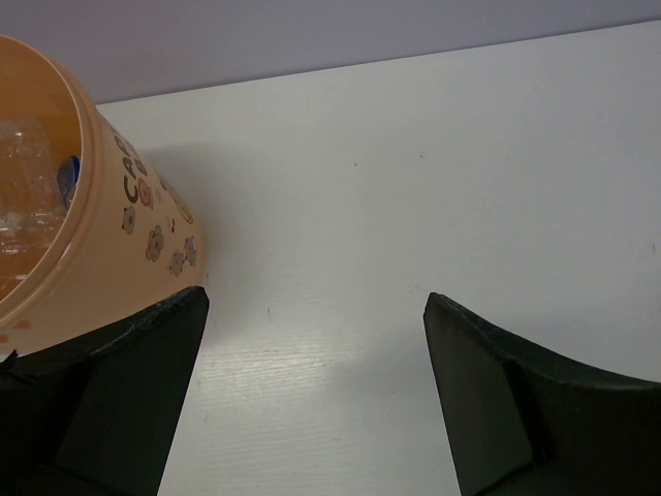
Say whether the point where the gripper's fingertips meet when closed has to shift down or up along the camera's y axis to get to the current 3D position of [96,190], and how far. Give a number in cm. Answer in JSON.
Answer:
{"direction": "up", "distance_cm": 5.7}

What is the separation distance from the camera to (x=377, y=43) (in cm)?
50.6

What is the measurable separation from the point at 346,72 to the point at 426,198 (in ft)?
0.663

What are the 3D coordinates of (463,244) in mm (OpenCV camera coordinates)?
(151, -9, 462)

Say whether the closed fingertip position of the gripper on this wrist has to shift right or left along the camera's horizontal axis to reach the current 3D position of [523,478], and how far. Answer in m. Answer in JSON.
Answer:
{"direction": "right", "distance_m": 0.042}

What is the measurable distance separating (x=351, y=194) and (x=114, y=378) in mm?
417

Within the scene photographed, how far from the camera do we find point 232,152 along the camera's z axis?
0.517m

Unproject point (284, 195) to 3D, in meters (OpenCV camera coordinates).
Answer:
(-0.056, -0.068, 0.495)

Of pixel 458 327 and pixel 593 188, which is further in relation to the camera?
pixel 593 188

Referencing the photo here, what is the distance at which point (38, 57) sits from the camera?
27.9 centimetres

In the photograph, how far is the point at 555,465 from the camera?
0.067 metres

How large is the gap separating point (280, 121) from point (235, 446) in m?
0.388

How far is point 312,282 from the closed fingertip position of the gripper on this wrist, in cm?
31.7

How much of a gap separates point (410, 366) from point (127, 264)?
294 mm

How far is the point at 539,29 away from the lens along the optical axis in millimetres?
510

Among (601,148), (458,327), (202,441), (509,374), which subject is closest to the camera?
(509,374)

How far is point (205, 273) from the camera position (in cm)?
48.0

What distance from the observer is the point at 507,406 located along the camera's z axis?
0.261 ft

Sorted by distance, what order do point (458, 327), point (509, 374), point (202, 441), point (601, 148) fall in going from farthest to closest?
point (601, 148) → point (202, 441) → point (458, 327) → point (509, 374)

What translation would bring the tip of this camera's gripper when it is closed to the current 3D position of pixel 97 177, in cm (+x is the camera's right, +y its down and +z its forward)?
(-14.7, -6.6, 11.5)

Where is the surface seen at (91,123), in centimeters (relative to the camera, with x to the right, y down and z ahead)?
(-16.0, -8.6, 26.8)

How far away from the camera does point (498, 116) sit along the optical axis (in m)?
0.498

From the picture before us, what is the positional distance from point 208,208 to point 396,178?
23.3 centimetres

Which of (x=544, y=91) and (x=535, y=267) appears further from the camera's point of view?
(x=544, y=91)

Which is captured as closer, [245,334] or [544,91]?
[245,334]

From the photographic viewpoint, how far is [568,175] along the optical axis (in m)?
0.472

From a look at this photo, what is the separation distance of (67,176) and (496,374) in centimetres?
43.3
